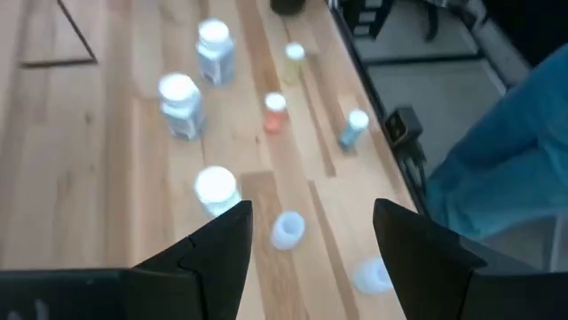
1. What's the range from the camera to the point at (541, 52)?
About 61.0 inches
2. Okay, how far behind the point at (430, 282) does the point at (94, 226) sit?
About 10.4 inches
3. So how far away from us is the point at (114, 184) in this picture?
About 14.2 inches
4. The point at (343, 223) and the point at (513, 61): which one is nearer to the camera?
The point at (343, 223)
